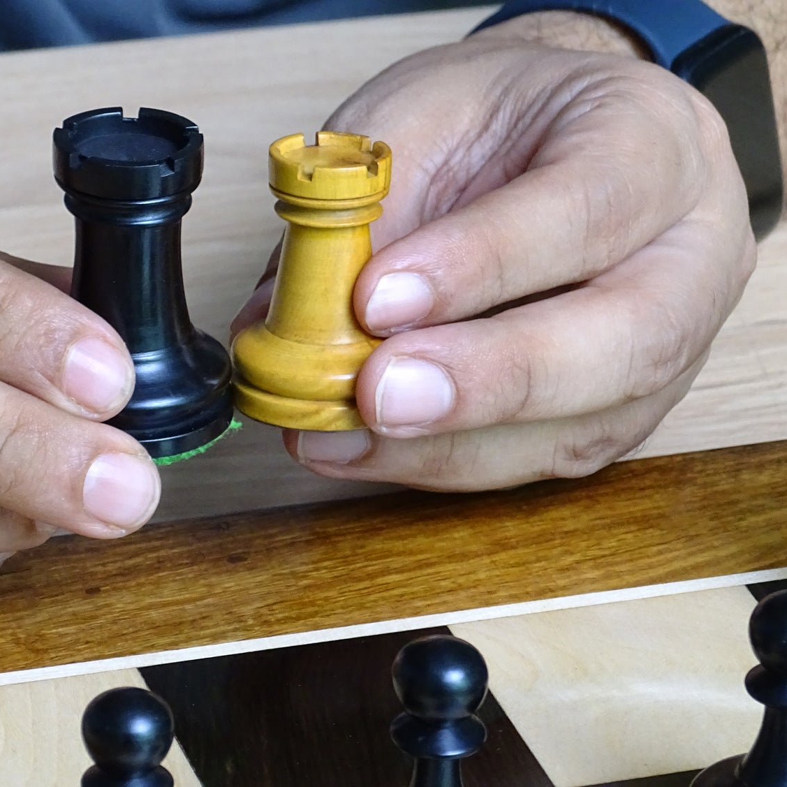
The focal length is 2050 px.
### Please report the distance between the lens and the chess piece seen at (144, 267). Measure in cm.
32.3cm

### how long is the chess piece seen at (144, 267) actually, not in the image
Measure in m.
0.055m

